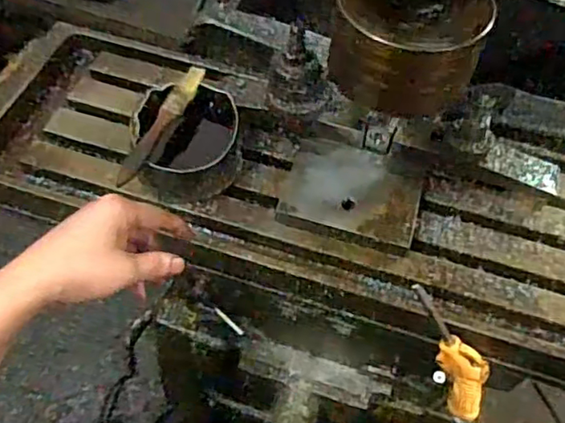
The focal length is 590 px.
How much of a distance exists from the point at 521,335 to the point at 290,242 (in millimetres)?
219

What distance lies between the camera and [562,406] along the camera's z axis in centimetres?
130.7

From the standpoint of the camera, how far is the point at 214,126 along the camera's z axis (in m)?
0.602

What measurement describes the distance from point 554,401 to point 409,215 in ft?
3.266

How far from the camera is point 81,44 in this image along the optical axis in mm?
707

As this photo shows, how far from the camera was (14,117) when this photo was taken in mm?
640

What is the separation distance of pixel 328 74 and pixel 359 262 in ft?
0.584

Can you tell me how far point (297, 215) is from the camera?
553 millimetres

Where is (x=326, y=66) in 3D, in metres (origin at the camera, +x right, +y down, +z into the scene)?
(0.041, -0.136, 0.549)

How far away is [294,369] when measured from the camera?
0.656 metres

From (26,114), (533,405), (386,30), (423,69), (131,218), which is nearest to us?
(131,218)

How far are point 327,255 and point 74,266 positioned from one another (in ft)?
0.792

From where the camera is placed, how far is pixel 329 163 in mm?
576

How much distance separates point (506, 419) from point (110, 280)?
1.183 m

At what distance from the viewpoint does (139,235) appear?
0.451 metres

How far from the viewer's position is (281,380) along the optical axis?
0.655 m

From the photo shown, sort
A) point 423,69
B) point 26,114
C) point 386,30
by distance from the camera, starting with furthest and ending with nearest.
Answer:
point 26,114 → point 423,69 → point 386,30

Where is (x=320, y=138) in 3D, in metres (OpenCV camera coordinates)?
(0.039, -0.074, 0.594)

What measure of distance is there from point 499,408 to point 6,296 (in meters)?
1.225

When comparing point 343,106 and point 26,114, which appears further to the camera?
point 26,114

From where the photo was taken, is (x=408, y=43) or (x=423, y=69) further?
(x=423, y=69)

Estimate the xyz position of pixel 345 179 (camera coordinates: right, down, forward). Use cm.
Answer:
(6.1, -3.1, 56.7)

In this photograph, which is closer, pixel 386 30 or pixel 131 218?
pixel 131 218
